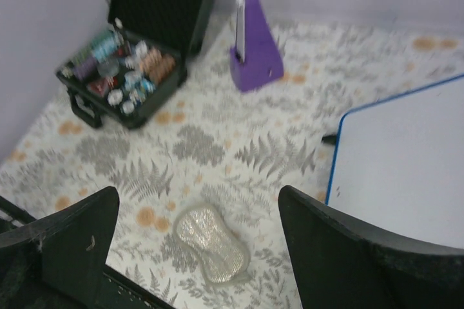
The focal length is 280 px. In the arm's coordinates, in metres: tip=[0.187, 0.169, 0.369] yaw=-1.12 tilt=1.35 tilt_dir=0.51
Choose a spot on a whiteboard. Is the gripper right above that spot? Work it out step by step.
Whiteboard: at (400, 177)
Going straight down, the gripper lands at: (257, 264)
Error right in the image ~ 0.208 m
Error up in the image ~ 0.093 m
Image right, in the arm's axes = (cos(yaw), sin(yaw)) = (cos(-1.12), sin(-1.12)) = (0.436, -0.900)
Image up, in the arm's axes = (-sin(yaw), cos(yaw)) = (0.900, 0.436)
Move = error right * image right + error up * image up = 0.208 * (0.436, -0.900) + 0.093 * (0.900, 0.436) = (0.174, -0.147) m
New position = tip + move = (0.187, 0.169) + (0.174, -0.147) = (0.361, 0.022) m
Length of the move = sqrt(0.174**2 + (-0.147)**2) = 0.228 m
Lined up (within 0.02 m)? 0.228 >= 0.02, so no
